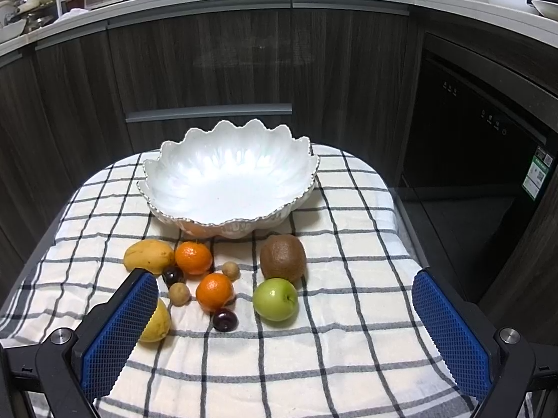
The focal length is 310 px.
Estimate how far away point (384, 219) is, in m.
0.463
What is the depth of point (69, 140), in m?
1.026
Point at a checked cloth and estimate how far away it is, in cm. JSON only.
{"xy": [280, 376], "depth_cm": 26.8}
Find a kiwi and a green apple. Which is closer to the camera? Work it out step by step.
Kiwi: pixel (282, 258), depth ≈ 35.0 cm
Green apple: pixel (274, 299), depth ≈ 30.7 cm
Depths: 30.7 < 35.0
Closer: green apple
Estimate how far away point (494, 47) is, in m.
0.472
